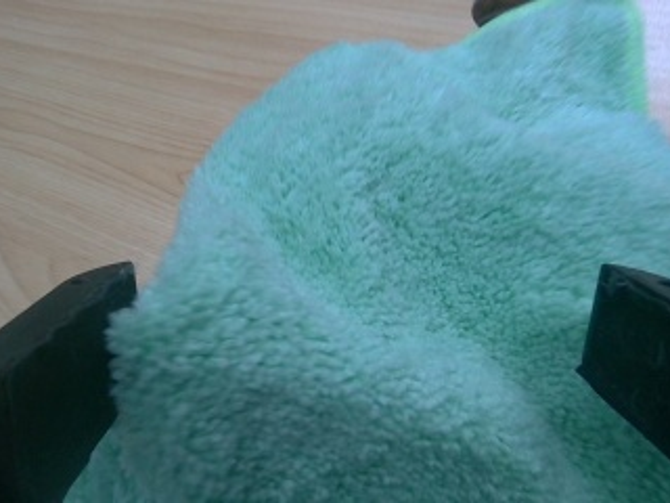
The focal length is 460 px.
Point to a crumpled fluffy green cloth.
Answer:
[423,283]

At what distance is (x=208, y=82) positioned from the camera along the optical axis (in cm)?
20.4

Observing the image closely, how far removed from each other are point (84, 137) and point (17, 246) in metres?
0.056

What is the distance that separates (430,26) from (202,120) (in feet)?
0.359

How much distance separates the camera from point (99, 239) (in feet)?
0.541

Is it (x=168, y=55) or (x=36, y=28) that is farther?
(x=36, y=28)

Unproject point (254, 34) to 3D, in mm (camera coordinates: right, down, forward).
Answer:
(-39, -105, 218)

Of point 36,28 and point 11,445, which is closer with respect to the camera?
point 11,445

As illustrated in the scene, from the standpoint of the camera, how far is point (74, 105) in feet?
0.684

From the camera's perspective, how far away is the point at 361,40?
204mm

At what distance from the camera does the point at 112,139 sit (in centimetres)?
19.3

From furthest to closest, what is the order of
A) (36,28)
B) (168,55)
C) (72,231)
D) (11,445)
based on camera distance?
(36,28)
(168,55)
(72,231)
(11,445)

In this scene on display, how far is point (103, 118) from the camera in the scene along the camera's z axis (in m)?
0.201

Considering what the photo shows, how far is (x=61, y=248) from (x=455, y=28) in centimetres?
18.6

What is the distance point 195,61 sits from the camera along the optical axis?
0.700 ft

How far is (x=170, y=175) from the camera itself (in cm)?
17.7

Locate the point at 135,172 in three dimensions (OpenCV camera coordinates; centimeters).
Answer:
(-8.1, -3.2, 18.1)

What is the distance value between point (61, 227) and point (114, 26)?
0.432ft
